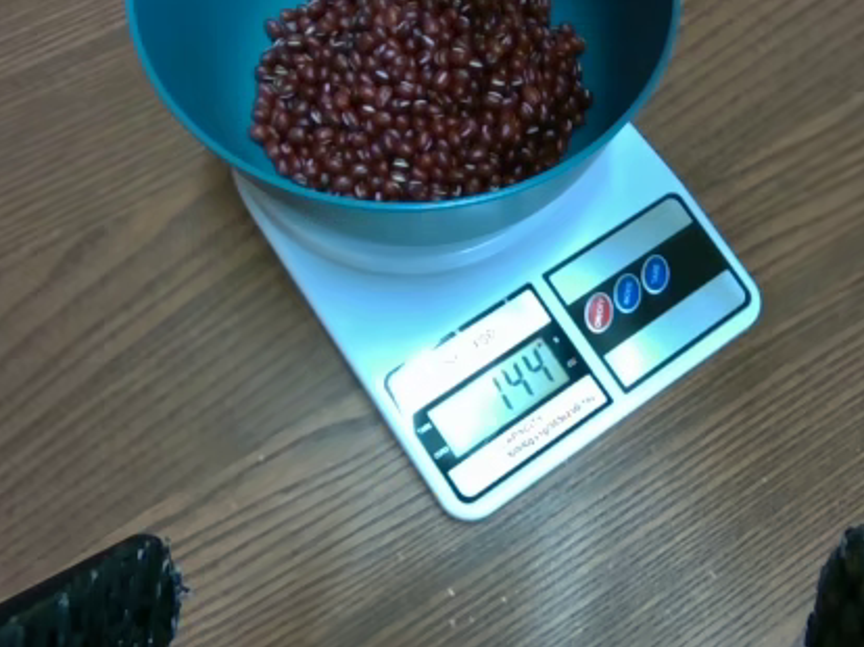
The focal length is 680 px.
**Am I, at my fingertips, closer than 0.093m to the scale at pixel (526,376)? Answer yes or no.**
No.

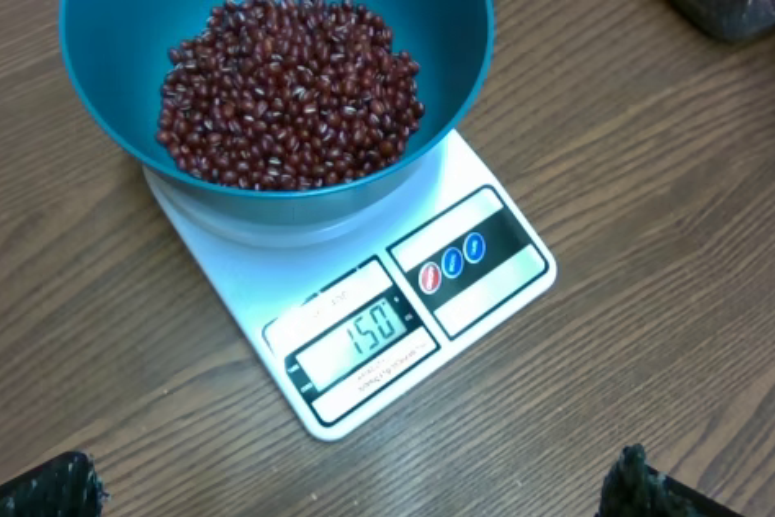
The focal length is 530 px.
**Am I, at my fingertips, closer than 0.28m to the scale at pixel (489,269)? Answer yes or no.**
Yes.

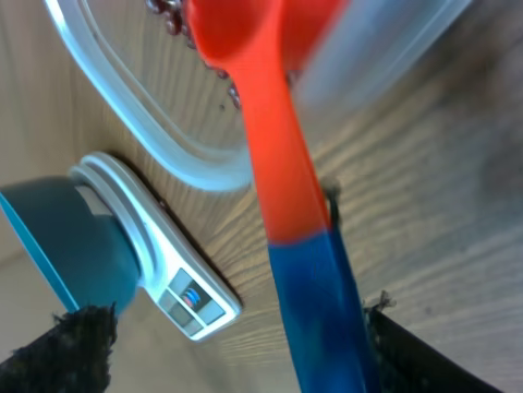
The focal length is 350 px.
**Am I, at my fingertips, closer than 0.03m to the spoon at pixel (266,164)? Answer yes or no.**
No.

